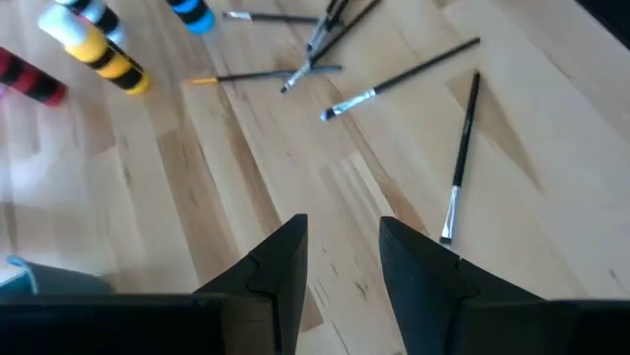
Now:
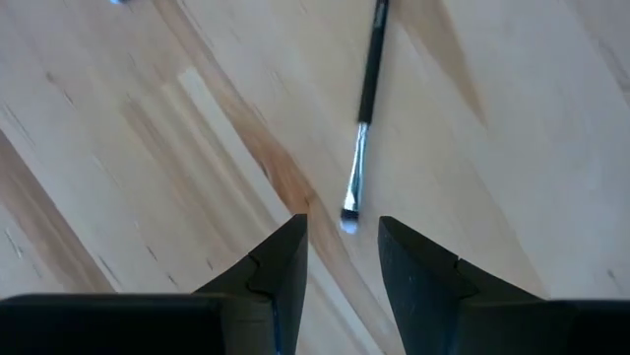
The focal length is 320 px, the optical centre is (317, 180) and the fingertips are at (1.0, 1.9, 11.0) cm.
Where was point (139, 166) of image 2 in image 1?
[324, 201]
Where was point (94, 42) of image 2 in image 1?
[312, 139]
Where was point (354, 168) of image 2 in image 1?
[449, 212]
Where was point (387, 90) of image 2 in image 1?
[472, 168]
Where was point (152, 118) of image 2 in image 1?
[334, 176]
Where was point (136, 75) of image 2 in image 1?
[329, 154]
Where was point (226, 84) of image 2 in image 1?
[375, 160]
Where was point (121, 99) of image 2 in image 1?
[320, 166]
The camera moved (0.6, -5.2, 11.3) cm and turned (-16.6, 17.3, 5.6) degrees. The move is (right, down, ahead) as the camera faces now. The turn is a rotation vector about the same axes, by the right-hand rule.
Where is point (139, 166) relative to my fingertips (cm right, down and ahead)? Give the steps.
In image 1: (324, 201)
Lens distortion: small
With the camera's turn undone = (324, 201) rotated by (16.6, -17.3, -5.6) degrees = (221, 110)
Disparity in x = 221 − 139 = 82 px
Pixels from centre = 221 − 317 = -96 px
Depth = (focal length × move right − pixels from centre × move ahead) / disparity = (320 × 0.6 − (-96) × 11.3) / 82 = (192 − (-1084.8)) / 82 = 1276.8 / 82 = 15.6 cm
Right of the camera = (x − centre x) × depth / focal length = (139 − 317) × 15.6 / 320 = -8.7 cm
Down from the camera = (y − centre y) × depth / focal length = (166 − 180) × 15.6 / 320 = -0.7 cm
From the fingertips = (right, down, depth) − fingertips = (-8.7, -0.7, 15.6) − (1.0, 1.9, 11.0) = (-9.7, -2.6, 4.6) cm
Would closing now pinch that exact spot? no
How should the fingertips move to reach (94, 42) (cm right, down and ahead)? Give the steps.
In image 1: (312, 139)
Lens distortion: small
With the camera's turn undone = (312, 139) rotated by (16.6, -17.3, -5.6) degrees = (197, 38)
Disparity in x = 197 − 94 = 103 px
Pixels from centre = 197 − 317 = -120 px
Depth = (focal length × move right − pixels from centre × move ahead) / disparity = (320 × 0.6 − (-120) × 11.3) / 103 = (192 − (-1356)) / 103 = 1548 / 103 = 15.0 cm
Right of the camera ≈ -10.6 cm
Down from the camera ≈ -6.5 cm
From the fingertips = (right, down, depth) − fingertips = (-10.6, -6.5, 15.0) − (1.0, 1.9, 11.0) = (-11.6, -8.4, 4.0) cm
Would closing now pinch that exact spot? no
